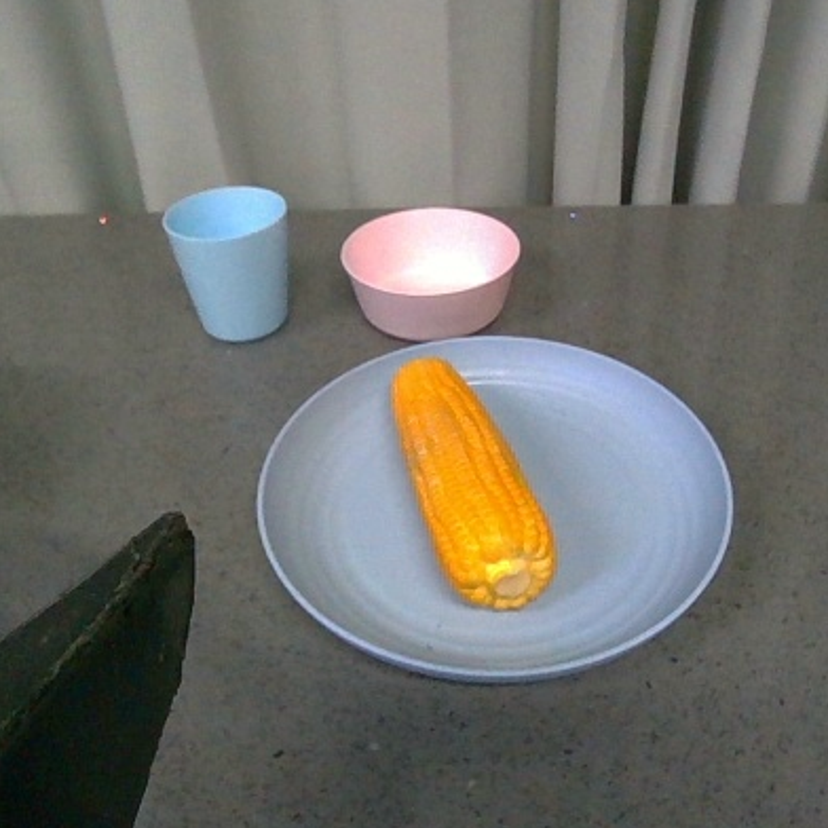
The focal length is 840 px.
The corn near (469, 480) less wide than 7 cm? Answer yes or no.
Yes

Camera distance of the corn near (469, 480)?
37 cm

